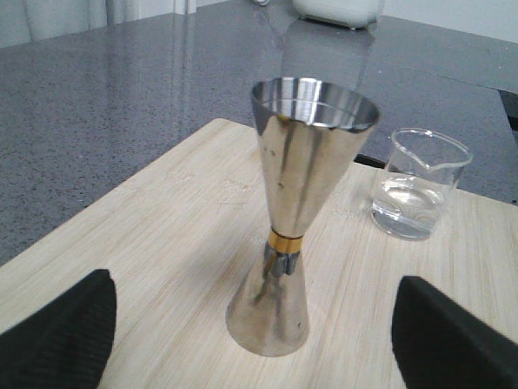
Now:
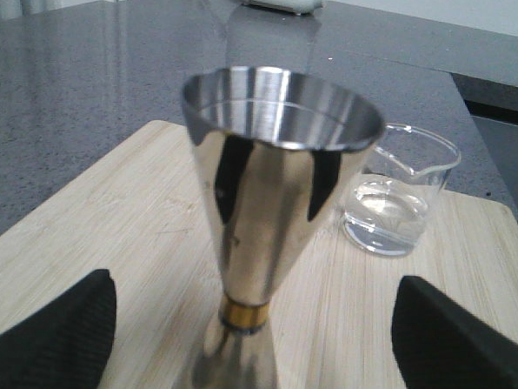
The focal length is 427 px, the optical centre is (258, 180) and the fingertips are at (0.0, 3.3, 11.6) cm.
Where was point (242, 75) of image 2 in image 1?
[289, 83]
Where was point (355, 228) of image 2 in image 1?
[381, 216]
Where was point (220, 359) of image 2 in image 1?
[266, 275]
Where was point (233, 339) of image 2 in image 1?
[275, 261]
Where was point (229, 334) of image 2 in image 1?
[271, 257]
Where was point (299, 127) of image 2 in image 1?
[326, 118]
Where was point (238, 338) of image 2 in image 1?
[278, 261]
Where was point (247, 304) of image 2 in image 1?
[286, 235]
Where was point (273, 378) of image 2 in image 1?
[302, 299]
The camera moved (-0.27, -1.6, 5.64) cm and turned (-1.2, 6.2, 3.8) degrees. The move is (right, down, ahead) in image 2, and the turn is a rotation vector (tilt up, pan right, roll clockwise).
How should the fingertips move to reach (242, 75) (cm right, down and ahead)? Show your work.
Same point in image 1: (289, 83)
Lens distortion: small
With the camera's turn undone = (289, 83) rotated by (1.2, -6.2, -3.8) degrees = (236, 73)
Shift in x = 236 - 242 = -6 px, too small to triangulate
Depth: about 11.0 cm
Right of the camera = (x - centre x) * depth / focal length = (242 - 258) * 11.0 / 427 = -0.4 cm
Down from the camera = (y - centre y) * depth / focal length = (75 - 180) * 11.0 / 427 = -2.7 cm
Offset = (right, down, depth) - fingertips = (-0.4, -2.7, 11.0) - (0.0, 3.3, 11.6) = (-0.4, -6.0, -0.6) cm
Between the fingers? no
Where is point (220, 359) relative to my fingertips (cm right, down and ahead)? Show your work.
Same point in image 1: (266, 275)
Lens distortion: small
With the camera's turn undone = (266, 275) rotated by (1.2, -6.2, -3.8) degrees = (226, 267)
Shift in y = 267 - 359 = -92 px
Pixels from centre = 267 - 180 = 87 px
Depth = (focal length * move down - pixels from centre * move ahead) / shift = (427 * (-1.6) - 87 * 5.64) / (-92) = (-683.2 - 490.68) / (-92) = -1173.88 / (-92) = 12.8 cm
Right of the camera = (x - centre x) * depth / focal length = (220 - 258) * 12.8 / 427 = -1.1 cm
Down from the camera = (y - centre y) * depth / focal length = (359 - 180) * 12.8 / 427 = 5.4 cm
Offset = (right, down, depth) - fingertips = (-1.1, 5.4, 12.8) - (0.0, 3.3, 11.6) = (-1.1, 2.1, 1.2) cm
Between the fingers? no
